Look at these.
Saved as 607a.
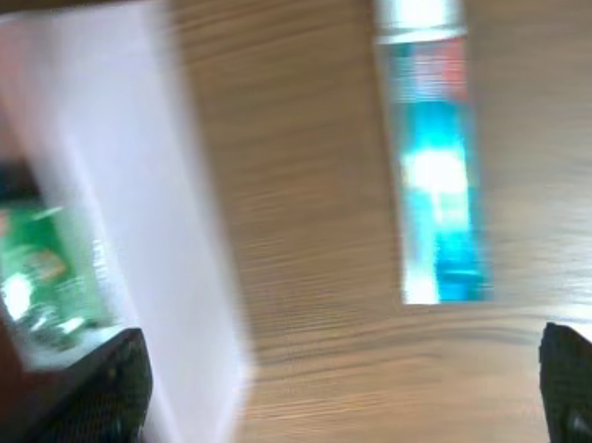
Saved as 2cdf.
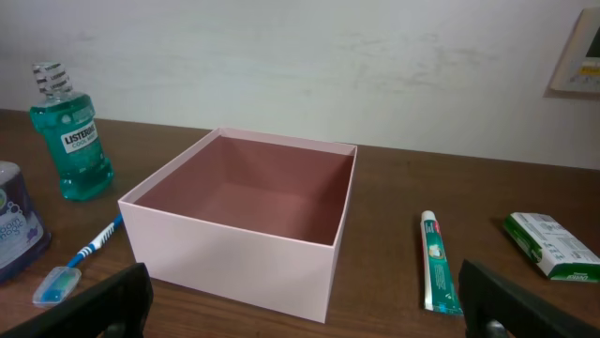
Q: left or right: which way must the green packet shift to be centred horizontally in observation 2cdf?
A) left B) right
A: A
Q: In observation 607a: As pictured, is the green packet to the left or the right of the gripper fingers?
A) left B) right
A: A
